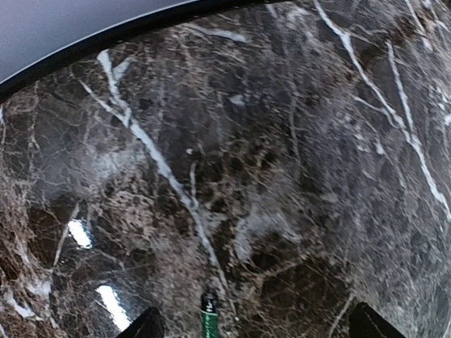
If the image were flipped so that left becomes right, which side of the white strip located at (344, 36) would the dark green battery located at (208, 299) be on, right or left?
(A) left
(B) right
B
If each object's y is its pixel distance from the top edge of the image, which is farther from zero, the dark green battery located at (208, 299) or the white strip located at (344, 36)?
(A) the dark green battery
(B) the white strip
A
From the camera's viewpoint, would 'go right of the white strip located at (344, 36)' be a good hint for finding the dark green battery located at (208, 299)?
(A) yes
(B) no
B
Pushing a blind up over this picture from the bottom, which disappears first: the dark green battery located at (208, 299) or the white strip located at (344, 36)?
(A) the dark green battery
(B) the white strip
A
